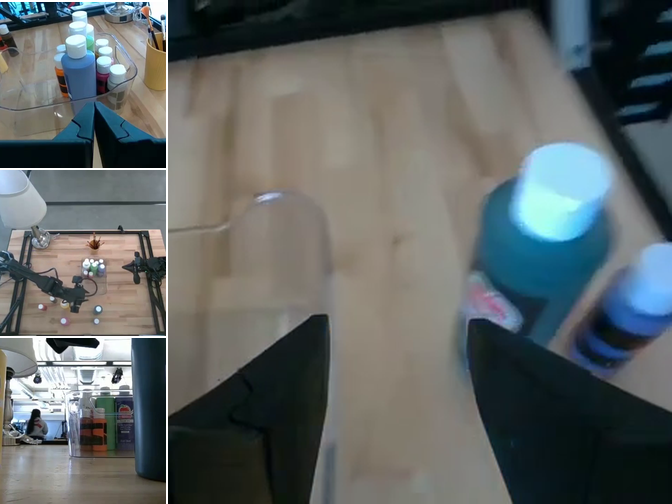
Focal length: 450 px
Could you estimate how far the spot at x=423, y=171 is from the camera? (in m) Round it.
~0.37 m
Now determine: the teal bottle near x=539, y=252 or the spot at x=425, y=406, which is farther from the camera?
The spot at x=425, y=406
Could you estimate how far the spot at x=340, y=450 is from the camera? (in m) Round it.
~0.26 m
Straight-line distance, the spot at x=188, y=447 to the teal bottle near x=539, y=252? (in m) Round it.
~0.15 m
Check which of the spot at x=478, y=185 and the spot at x=188, y=447 is farther from the camera.
The spot at x=478, y=185
Is distance camera to the spot at x=321, y=206 smaller than 0.1 m?
No
